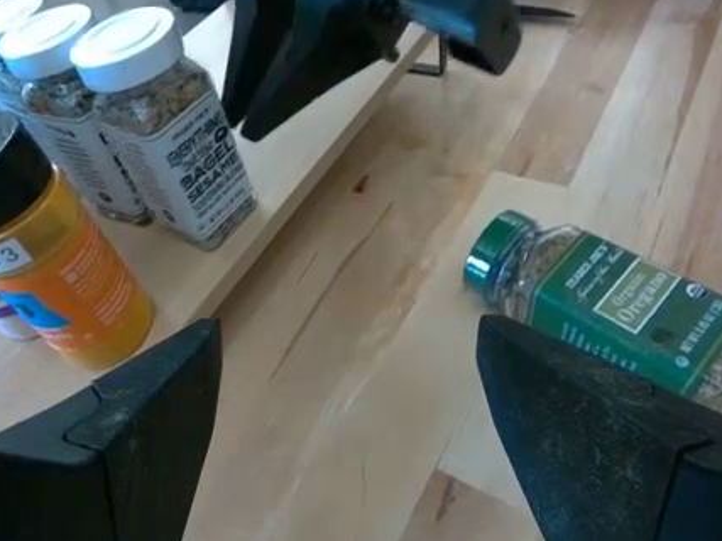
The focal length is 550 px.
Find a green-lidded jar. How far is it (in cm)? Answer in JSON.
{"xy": [558, 278], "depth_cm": 22.4}
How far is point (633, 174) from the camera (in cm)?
30.6
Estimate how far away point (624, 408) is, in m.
0.07
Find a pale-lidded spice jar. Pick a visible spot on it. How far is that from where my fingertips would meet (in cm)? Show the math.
Where the fingertips would meet: at (345, 343), depth ~ 11.0 cm
Pale-lidded spice jar: at (158, 102), depth ~ 22.4 cm
Ahead = object depth - fingertip depth = 22.4 - 11.0 = 11.4 cm
Right of the fingertips ~ -6.6 cm
Down from the fingertips ~ -7.9 cm
Total distance = sqrt(ahead**2 + right**2 + down**2) = sqrt(11.4**2 + (-6.6)**2 + (-7.9)**2) = 15.4 cm
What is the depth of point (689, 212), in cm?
28.1
